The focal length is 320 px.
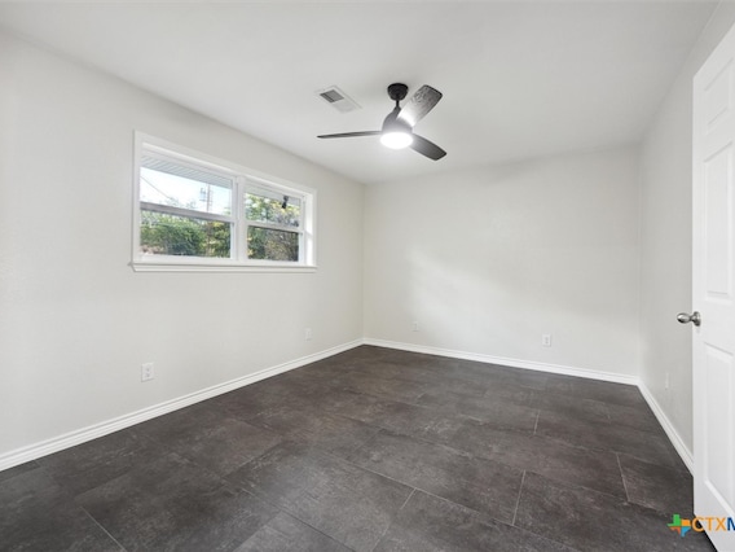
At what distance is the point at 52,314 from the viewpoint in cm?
199

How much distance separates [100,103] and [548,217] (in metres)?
4.24

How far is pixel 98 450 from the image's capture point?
79.3 inches

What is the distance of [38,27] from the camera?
1.80 meters

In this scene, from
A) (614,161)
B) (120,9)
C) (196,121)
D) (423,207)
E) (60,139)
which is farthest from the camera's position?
(423,207)

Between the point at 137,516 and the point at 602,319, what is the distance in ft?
13.6

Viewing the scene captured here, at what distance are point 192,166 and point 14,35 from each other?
1.17m

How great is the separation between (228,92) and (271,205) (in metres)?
1.33

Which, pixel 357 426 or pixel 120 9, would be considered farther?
pixel 357 426

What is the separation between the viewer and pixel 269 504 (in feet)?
5.15

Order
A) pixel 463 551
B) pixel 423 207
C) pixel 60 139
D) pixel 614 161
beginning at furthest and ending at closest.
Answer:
pixel 423 207 → pixel 614 161 → pixel 60 139 → pixel 463 551

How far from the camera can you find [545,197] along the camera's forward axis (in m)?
3.75

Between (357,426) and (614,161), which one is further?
(614,161)

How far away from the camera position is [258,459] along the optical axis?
1.95 meters

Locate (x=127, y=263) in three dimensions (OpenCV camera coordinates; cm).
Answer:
(-175, -9, 233)

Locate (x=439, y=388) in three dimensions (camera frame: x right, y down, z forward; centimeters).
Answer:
(71, 110, 318)

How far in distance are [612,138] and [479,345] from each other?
2.62m

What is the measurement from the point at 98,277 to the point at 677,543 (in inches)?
135

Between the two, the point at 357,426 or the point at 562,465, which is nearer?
the point at 562,465

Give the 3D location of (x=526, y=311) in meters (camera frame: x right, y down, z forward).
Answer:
(1.89, 0.42, 3.85)

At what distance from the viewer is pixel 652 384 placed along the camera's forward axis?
9.01 ft

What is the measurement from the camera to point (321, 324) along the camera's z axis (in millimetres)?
4241

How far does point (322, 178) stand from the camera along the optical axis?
13.8ft
